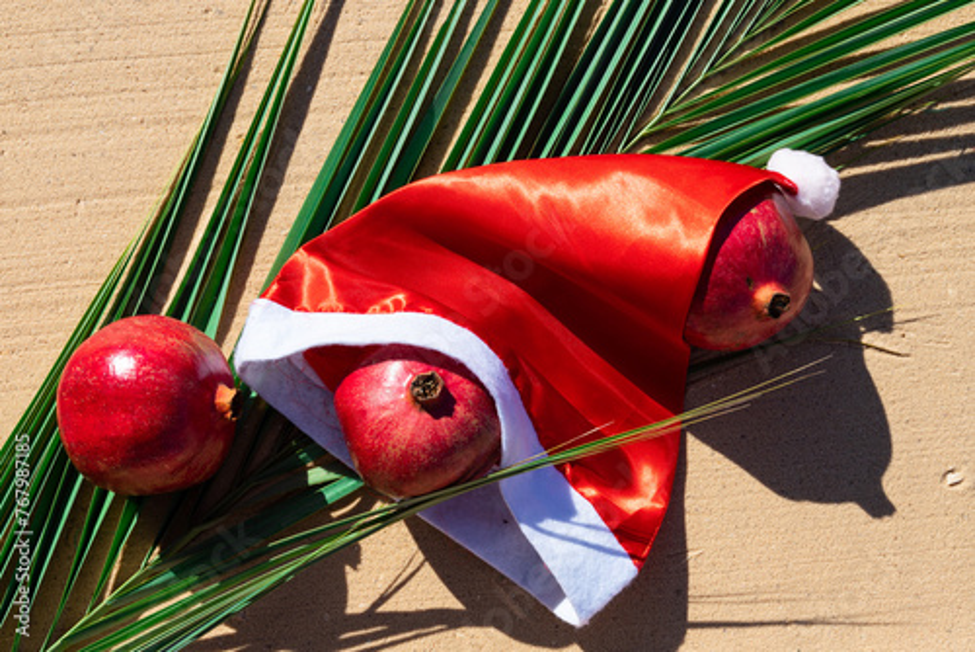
* **the santa hat @ (523,336) depth value (cm):** 69.3
* **the white fur trim @ (480,518) depth value (cm):** 70.5
* **the white pom-pom depth value (cm):** 66.4
* **the pomegranate @ (147,407) depth value (cm):** 63.2
* **physical length of the white pom-pom (cm):** 4.0
* **true distance the pomegranate @ (147,407) to the white fur trim @ (480,518) (cm):** 18.8
